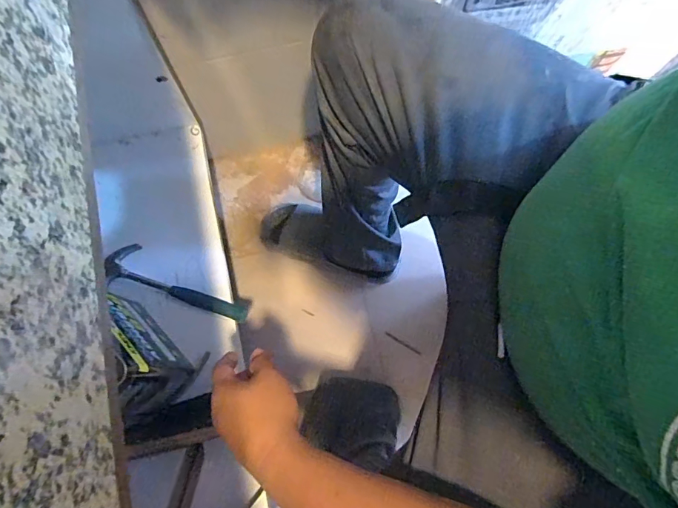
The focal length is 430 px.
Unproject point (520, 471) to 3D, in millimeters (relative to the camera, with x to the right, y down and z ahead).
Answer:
(145, 175, 348)

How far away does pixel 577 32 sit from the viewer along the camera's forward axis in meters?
0.591

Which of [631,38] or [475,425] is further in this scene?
[631,38]

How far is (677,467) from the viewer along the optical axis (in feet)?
0.663

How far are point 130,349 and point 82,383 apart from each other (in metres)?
0.335

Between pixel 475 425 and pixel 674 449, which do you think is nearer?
pixel 674 449

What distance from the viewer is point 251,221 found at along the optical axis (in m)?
0.897

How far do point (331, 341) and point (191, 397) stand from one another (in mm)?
317

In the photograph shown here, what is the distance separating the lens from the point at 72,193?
19.6cm

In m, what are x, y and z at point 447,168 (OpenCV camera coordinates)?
(0.102, -0.081, 0.408)

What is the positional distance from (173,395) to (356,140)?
0.425m

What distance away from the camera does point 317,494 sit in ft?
1.040

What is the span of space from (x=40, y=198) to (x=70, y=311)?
0.156ft

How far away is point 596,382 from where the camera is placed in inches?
10.16

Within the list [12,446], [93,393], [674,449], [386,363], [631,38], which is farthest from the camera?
[386,363]

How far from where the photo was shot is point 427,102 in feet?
1.394

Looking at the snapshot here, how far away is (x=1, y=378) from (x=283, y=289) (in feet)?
2.434

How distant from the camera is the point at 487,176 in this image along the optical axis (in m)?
0.398

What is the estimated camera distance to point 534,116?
15.77 inches

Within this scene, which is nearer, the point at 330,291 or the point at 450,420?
the point at 450,420

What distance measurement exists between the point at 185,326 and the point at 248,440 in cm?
38.0

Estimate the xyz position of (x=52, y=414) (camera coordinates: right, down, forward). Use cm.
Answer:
(-10.1, 5.6, 14.6)

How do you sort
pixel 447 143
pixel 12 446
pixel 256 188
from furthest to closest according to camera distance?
1. pixel 256 188
2. pixel 447 143
3. pixel 12 446
